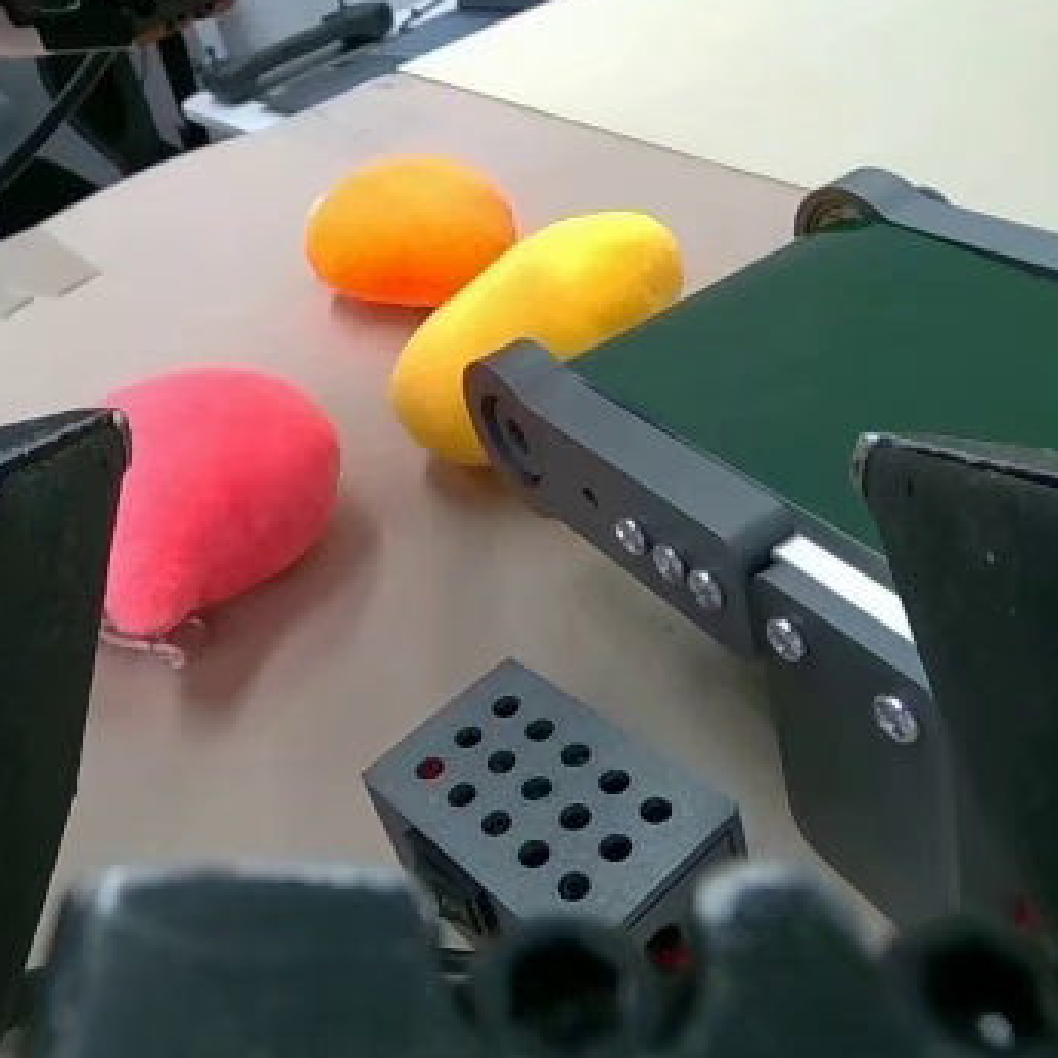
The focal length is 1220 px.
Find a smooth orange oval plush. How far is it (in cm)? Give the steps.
Position in the image: (409, 228)
Endpoints: (339, 290), (473, 173)
Span in pixels = √((473 − 339)² + (290 − 173)²) = 178 px
Actual span ≈ 6.5 cm
Distance from the camera = focal length × actual span / span in pixels = 1220 × 6.5 / 178 = 44.6 cm
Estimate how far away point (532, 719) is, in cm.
22.5
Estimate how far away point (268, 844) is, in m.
0.258
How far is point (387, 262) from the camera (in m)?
0.433
